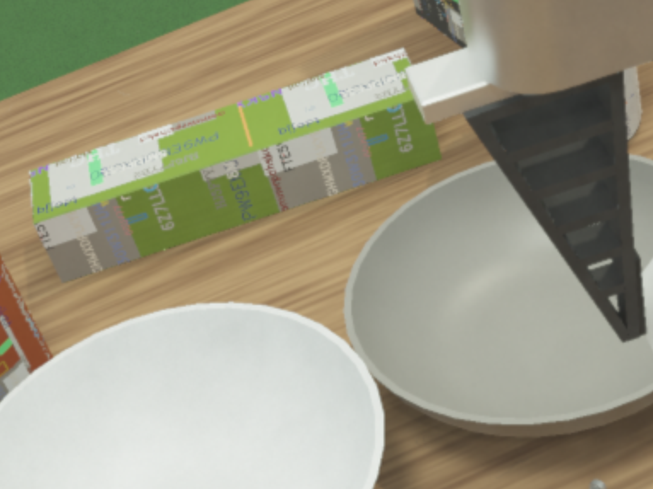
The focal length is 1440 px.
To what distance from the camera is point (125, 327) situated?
0.596m

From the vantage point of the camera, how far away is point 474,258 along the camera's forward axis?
63.4 cm

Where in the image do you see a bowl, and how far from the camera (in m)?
[507, 307], 0.616 m

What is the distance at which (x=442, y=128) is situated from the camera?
0.733m

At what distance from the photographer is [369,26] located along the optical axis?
0.825 metres

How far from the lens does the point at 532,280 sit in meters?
0.625

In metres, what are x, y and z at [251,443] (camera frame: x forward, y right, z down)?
(0.588, -0.031, 0.082)

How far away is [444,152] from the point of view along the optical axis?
718 millimetres

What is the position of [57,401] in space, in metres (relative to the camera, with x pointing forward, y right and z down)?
(0.591, -0.111, 0.065)

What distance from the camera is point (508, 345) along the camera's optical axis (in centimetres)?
59.9

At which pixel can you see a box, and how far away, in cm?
[231,166], 69.0 cm

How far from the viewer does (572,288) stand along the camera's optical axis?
2.018 feet
